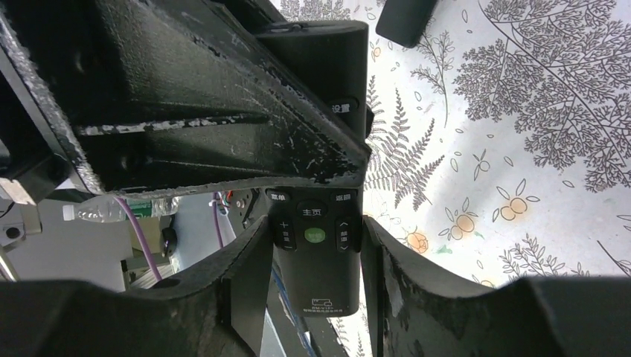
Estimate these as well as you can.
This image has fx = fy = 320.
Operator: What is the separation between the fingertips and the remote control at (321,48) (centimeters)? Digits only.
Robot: 8.2
